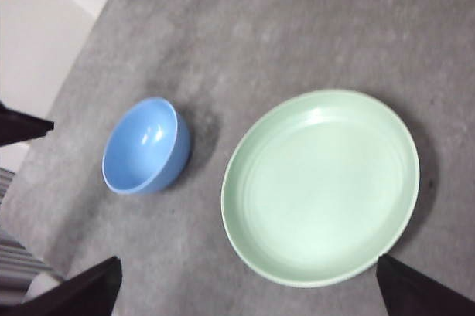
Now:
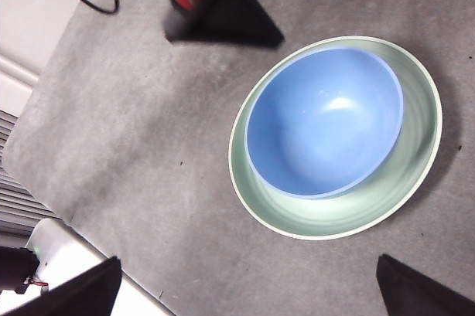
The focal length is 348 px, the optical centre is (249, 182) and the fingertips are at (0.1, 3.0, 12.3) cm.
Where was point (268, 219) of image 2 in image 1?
[259, 264]
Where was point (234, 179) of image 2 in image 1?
[223, 225]
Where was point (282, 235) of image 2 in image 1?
[274, 278]
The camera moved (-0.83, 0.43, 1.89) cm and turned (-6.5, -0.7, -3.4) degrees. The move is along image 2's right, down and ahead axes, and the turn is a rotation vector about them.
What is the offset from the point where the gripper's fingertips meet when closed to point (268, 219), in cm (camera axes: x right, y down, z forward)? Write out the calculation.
In image 1: (259, 264)
Lens distortion: small
Corrected for the turn = (259, 264) rotated by (6.5, 0.7, 3.4) degrees = (259, 224)
Parallax in x = 259 - 268 = -9 px, too small to triangulate
Depth ≈ 32.7 cm
Right of the camera = (x - centre x) · depth / focal length = (268 - 249) · 32.7 / 348 = 1.8 cm
Down from the camera = (y - centre y) · depth / focal length = (219 - 182) · 32.7 / 348 = 3.5 cm
From the fingertips = (right, down, depth) - fingertips = (1.8, 3.5, 32.7) - (0.1, 3.0, 12.3) = (1.7, 0.5, 20.4) cm
If I closed now, would that point be between the fingertips? no
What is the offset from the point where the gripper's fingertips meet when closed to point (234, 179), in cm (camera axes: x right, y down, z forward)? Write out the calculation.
In image 1: (223, 225)
Lens distortion: small
Corrected for the turn = (223, 225) rotated by (6.5, 0.7, 3.4) degrees = (226, 184)
Parallax in x = 226 - 234 = -8 px, too small to triangulate
Depth ≈ 35.0 cm
Right of the camera = (x - centre x) · depth / focal length = (234 - 249) · 35.0 / 348 = -1.5 cm
Down from the camera = (y - centre y) · depth / focal length = (179 - 182) · 35.0 / 348 = -0.3 cm
From the fingertips = (right, down, depth) - fingertips = (-1.5, -0.3, 35.0) - (0.1, 3.0, 12.3) = (-1.6, -3.3, 22.7) cm
If I closed now, would that point be between the fingertips? no
